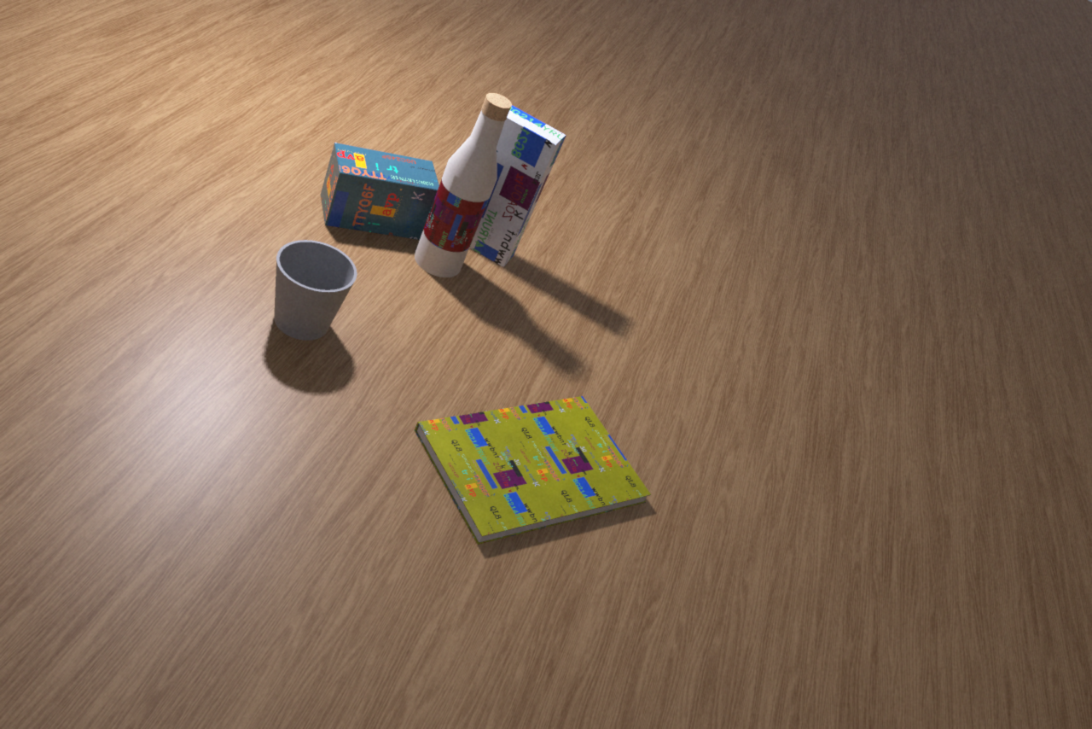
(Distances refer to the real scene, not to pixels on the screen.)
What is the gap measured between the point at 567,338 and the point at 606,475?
231 mm

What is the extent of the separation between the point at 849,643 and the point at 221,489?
2.096 ft

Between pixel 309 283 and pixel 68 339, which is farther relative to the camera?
pixel 309 283

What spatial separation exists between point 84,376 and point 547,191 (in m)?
0.75

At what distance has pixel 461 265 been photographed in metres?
1.22

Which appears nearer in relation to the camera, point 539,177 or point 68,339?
point 68,339

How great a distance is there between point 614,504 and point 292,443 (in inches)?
12.99

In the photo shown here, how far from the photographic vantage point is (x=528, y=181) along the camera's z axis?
1192 mm

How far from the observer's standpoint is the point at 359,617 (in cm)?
82.1

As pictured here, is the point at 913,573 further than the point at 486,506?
Yes

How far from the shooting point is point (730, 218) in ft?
5.29

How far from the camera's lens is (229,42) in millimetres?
1427

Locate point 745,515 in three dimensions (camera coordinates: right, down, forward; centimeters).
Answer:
(22.2, 16.7, 109.4)

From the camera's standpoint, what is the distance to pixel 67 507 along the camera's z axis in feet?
2.61

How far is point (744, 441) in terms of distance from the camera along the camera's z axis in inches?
46.87

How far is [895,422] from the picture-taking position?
134.6 centimetres

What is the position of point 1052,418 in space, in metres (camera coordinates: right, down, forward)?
(0.783, 0.084, 1.521)
